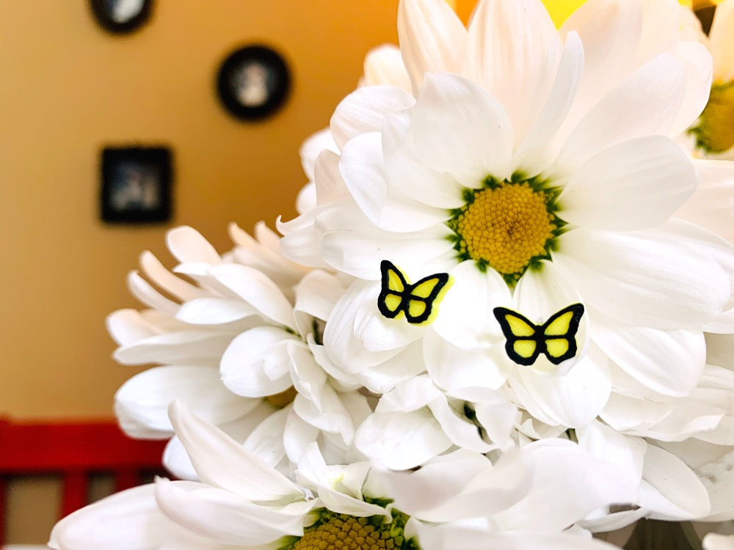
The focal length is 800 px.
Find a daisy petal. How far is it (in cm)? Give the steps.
Pixel: (563, 493)
Endpoints: (492, 518), (623, 471)
Span in pixels = sqrt((623 - 492)^2 + (518 - 471)^2) = 139 px
Real span ≈ 1.7 cm
Distance = focal length * real span / span in pixels = 800 * 1.7 / 139 = 9.8 cm
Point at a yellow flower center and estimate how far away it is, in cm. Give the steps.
Pixel: (506, 226)
Endpoints: (456, 237), (555, 215)
Span in pixels = sqrt((555 - 456)^2 + (237 - 215)^2) = 101 px
Real span ≈ 1.5 cm
Distance = focal length * real span / span in pixels = 800 * 1.5 / 101 = 11.9 cm
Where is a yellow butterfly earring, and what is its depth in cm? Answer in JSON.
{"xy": [540, 335], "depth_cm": 10.9}
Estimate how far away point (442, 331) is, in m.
0.11
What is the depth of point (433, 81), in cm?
10.6
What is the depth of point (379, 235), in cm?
11.8
